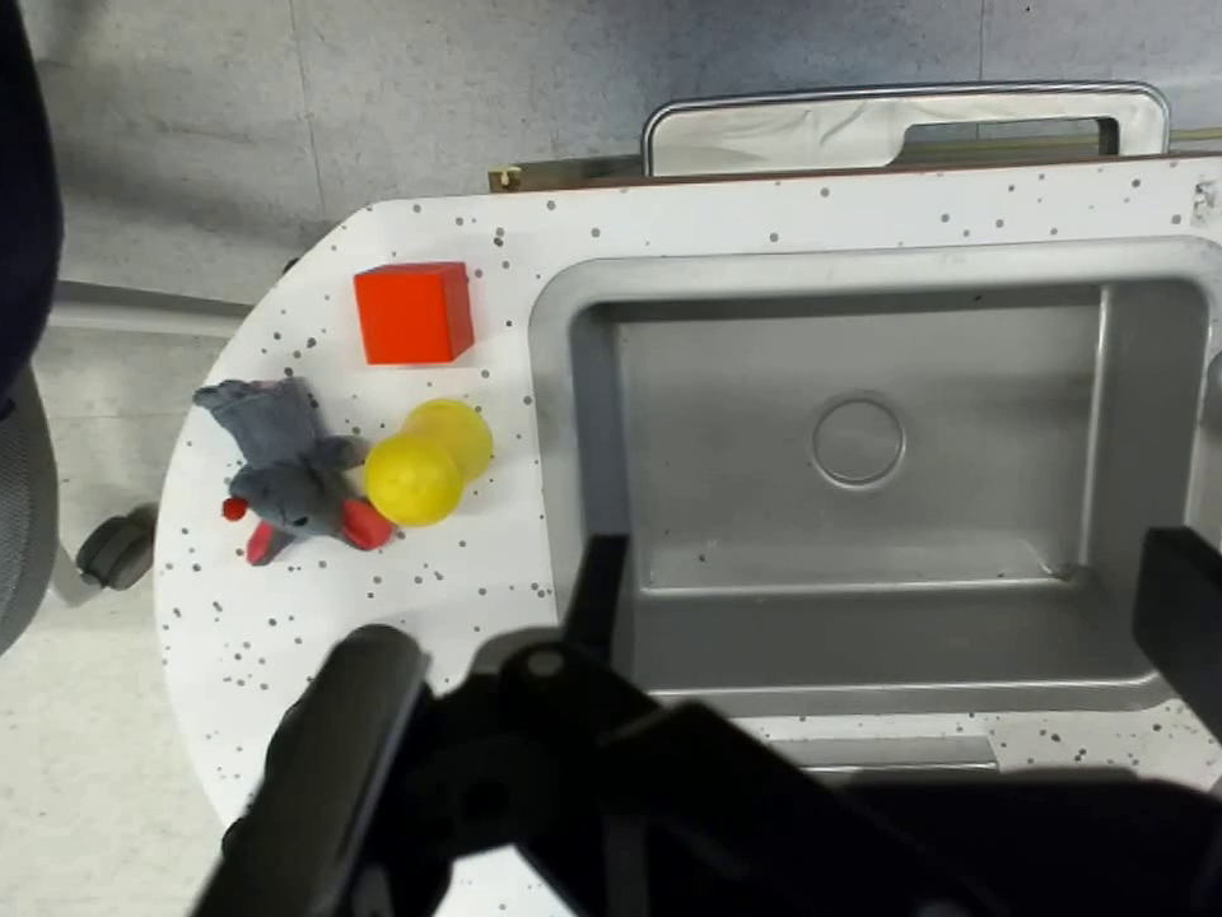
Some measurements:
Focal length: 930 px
Tell me the distance between the camera and the grey plush toy at x=285, y=473. (in cm) Reply in plain English. The estimated depth of the grey plush toy at x=285, y=473 from the camera is 32.4 cm.
I'm wondering whether the red block at x=414, y=312 is less wide than 8 cm. Yes.
Say which is nearer to the lens: the sink at x=861, y=696 or the red block at x=414, y=312. Reply in plain English. Of the sink at x=861, y=696 and the red block at x=414, y=312, the one in front from the camera's view is the red block.
